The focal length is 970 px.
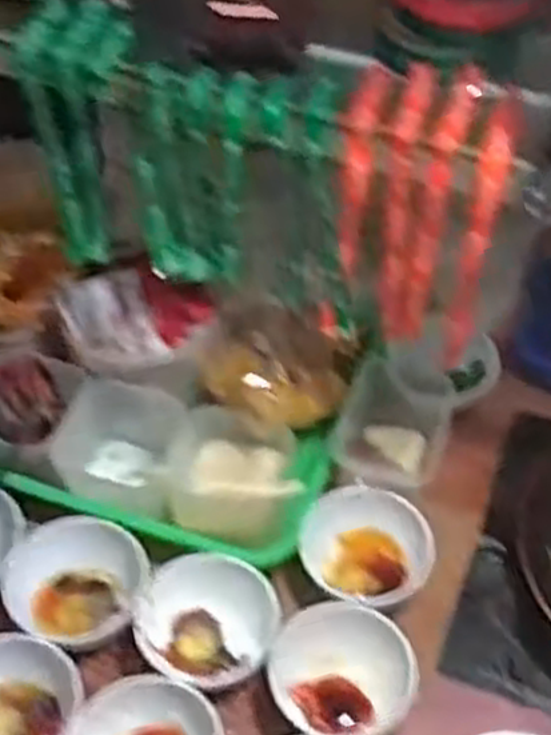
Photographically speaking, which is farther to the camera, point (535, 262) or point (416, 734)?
point (535, 262)

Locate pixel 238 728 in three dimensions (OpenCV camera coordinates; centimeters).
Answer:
(-2.5, 24.7, 66.5)

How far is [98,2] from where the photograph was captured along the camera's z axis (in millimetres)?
593

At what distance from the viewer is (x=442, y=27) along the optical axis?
55.2 cm

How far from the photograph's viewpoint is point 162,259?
64.8 cm

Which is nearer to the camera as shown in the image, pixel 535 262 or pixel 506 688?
pixel 506 688

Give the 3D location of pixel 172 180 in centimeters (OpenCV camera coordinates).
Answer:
(-6.2, -11.5, 60.8)

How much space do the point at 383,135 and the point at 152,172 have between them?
15.7 cm

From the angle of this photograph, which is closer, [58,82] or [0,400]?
[58,82]

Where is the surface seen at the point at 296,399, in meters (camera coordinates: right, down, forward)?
(0.017, 0.025, 0.745)

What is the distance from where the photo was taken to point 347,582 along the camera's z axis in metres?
0.71

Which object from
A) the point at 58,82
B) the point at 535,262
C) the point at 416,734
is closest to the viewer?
the point at 58,82

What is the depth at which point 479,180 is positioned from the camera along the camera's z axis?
19.99 inches

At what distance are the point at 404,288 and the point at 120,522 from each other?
27.7 cm

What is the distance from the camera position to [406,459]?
80.3cm

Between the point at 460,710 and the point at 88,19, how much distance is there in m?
0.51

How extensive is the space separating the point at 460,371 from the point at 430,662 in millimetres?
259

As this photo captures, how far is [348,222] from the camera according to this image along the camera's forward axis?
1.887 feet

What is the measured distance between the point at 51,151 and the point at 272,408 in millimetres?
236

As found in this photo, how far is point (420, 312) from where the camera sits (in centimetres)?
60.0

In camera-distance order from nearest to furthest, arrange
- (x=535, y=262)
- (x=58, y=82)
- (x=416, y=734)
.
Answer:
(x=58, y=82)
(x=416, y=734)
(x=535, y=262)

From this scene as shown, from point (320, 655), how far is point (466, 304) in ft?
0.86

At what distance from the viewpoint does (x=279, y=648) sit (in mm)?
645
